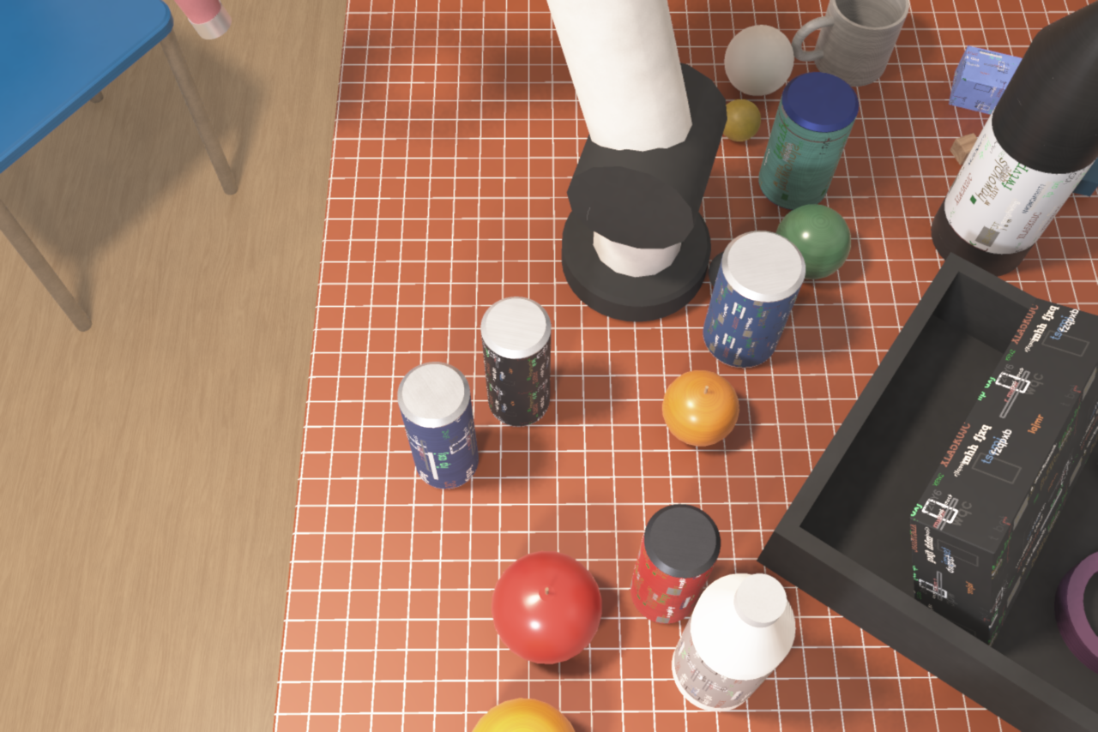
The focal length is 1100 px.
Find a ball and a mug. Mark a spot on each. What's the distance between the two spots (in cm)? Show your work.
Ball: pixel (817, 238), depth ≈ 94.7 cm
Mug: pixel (853, 41), depth ≈ 105.4 cm
Difference in the image plane ≈ 21.0 cm
Depth difference = 105.4 - 94.7 = 10.7 cm
Distance = sqrt(difference in the image plane^2 + depth difference^2) = sqrt(21.0^2 + 10.7^2) = 23.6 cm
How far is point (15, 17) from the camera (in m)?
1.735
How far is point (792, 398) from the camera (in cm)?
94.7
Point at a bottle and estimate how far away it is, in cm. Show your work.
Pixel: (733, 640)
Edges: (694, 607), (770, 673)
Size in the image = sqrt((770 - 694)^2 + (673 - 607)^2) = 101 px
Real size ≈ 6.2 cm
Distance = focal length * real size / size in the image = 1100 * 6.2 / 101 = 67.5 cm
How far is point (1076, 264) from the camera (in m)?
1.011
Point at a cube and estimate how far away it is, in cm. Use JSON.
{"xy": [963, 147], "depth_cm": 104.7}
